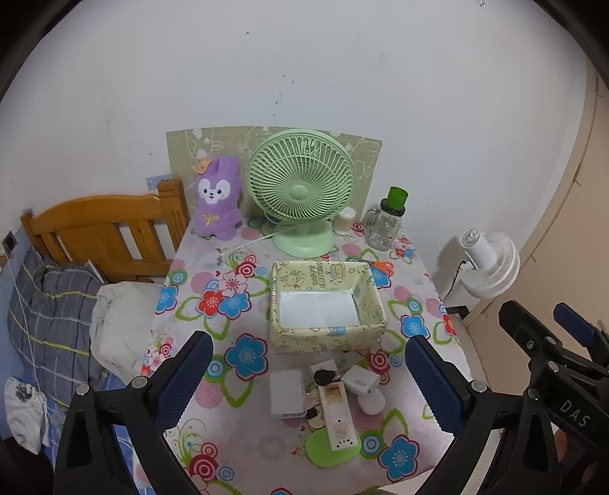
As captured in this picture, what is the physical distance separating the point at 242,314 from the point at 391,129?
61.1 cm

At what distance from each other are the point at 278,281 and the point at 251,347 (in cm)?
14.0

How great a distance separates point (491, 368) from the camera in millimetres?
1082

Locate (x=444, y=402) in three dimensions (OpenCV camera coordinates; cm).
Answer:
(5.2, 5.1, 6.6)

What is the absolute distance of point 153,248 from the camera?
0.701 m

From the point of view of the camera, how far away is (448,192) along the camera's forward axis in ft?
2.309

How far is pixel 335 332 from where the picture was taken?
1.190ft

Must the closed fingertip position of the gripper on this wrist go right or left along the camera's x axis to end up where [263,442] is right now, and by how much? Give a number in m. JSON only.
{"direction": "left", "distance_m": 0.072}

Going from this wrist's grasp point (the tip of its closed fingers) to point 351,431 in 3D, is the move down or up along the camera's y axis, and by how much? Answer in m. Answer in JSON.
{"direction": "down", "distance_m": 0.232}

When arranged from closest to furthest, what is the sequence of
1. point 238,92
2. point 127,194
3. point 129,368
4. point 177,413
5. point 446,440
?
point 177,413 < point 446,440 < point 129,368 < point 238,92 < point 127,194

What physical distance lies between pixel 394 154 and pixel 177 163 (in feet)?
2.058

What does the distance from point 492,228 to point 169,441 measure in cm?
134.3

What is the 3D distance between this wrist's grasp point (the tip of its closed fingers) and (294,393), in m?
0.271

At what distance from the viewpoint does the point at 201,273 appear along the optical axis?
0.529 meters

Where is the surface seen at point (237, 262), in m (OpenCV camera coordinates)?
(-0.176, -0.009, 0.568)

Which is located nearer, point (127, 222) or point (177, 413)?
point (177, 413)

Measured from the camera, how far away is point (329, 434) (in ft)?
0.986

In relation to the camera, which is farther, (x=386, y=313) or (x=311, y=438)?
(x=386, y=313)

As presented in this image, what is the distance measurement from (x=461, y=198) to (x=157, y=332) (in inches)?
40.66

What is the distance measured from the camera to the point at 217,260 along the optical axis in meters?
0.566

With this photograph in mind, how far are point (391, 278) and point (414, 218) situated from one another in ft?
1.066

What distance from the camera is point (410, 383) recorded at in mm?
398

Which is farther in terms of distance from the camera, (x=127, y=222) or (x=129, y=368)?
(x=127, y=222)

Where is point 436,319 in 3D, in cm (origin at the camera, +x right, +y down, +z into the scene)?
(32.4, 13.3, 51.6)

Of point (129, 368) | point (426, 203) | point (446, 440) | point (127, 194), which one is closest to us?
point (446, 440)

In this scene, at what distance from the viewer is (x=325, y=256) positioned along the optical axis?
624 millimetres

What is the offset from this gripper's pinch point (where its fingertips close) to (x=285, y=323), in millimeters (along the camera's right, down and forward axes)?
(-45, 80, 330)
